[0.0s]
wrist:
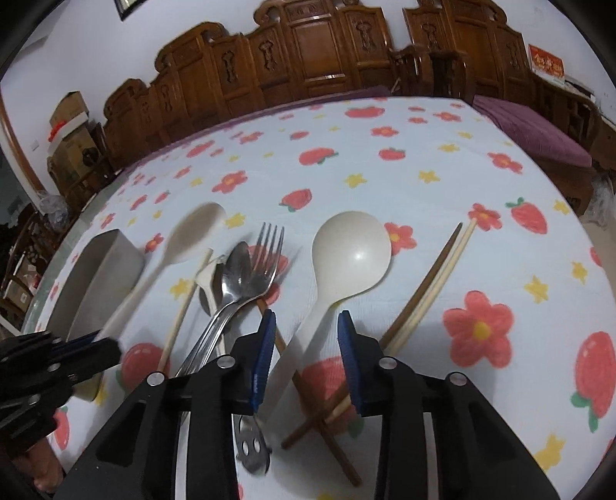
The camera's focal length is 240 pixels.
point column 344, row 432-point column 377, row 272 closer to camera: point column 344, row 432
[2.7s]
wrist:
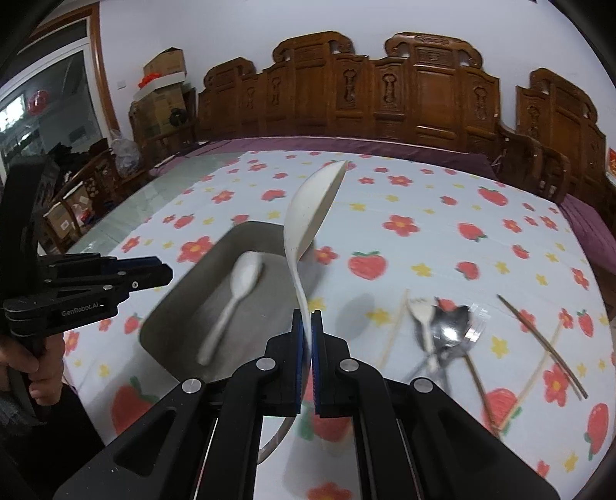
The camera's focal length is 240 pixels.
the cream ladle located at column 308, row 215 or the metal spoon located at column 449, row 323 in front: the cream ladle
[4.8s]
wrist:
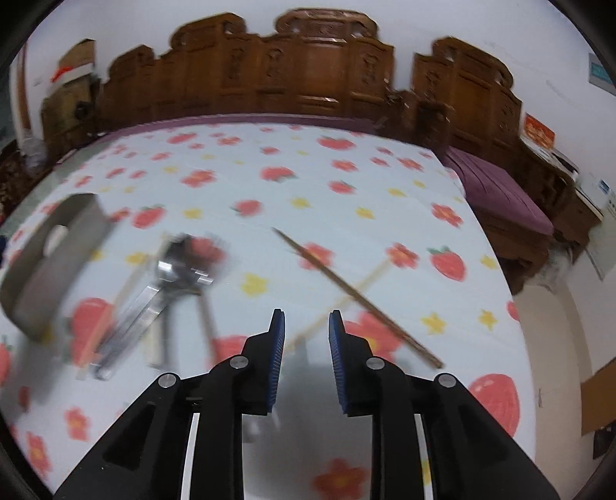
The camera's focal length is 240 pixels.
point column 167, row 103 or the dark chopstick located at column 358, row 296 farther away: point column 167, row 103
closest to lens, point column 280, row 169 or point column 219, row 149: point column 280, row 169
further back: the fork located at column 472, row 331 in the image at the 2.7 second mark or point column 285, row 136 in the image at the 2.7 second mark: point column 285, row 136 in the image at the 2.7 second mark
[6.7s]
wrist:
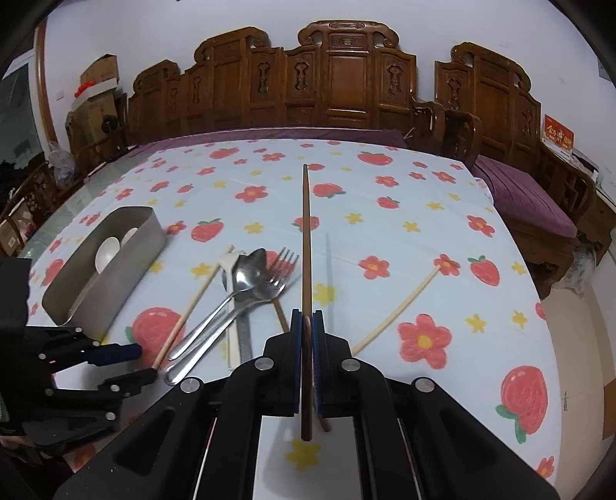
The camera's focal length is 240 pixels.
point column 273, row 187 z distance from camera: 39.4 centimeters
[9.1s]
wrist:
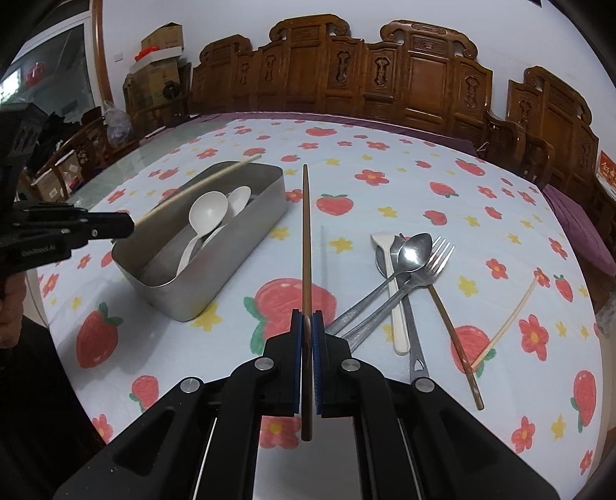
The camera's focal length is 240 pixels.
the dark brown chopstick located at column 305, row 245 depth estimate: 15.2 centimeters
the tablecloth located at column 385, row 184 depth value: 34.8 centimeters
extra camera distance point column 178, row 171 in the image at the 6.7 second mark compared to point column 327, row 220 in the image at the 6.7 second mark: 18.3 centimeters
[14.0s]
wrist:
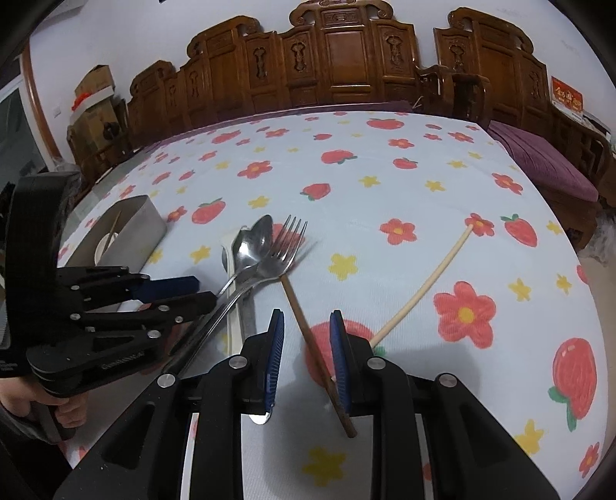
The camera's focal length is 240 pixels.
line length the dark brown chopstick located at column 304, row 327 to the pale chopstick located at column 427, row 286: 9.9 centimeters
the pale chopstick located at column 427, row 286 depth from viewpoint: 16.6 centimeters
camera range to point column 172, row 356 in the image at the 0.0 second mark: 16.1 centimeters
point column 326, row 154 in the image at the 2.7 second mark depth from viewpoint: 63.7 centimeters
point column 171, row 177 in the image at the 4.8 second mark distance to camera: 33.7 centimeters
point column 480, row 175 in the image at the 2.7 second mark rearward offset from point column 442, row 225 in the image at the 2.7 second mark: 37.2 centimeters
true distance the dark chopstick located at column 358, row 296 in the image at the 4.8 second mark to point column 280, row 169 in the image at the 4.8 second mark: 24.9 centimeters
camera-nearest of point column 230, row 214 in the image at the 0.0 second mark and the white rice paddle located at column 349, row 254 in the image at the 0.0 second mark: the white rice paddle located at column 349, row 254 in the image at the 0.0 second mark
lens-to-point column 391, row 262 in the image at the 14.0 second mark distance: 18.8 centimeters
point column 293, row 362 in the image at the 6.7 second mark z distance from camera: 8.2 centimeters
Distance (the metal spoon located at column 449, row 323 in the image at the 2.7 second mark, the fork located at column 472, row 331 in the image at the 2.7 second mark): 4.1 centimeters
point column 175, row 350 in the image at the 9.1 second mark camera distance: 17.6 centimeters
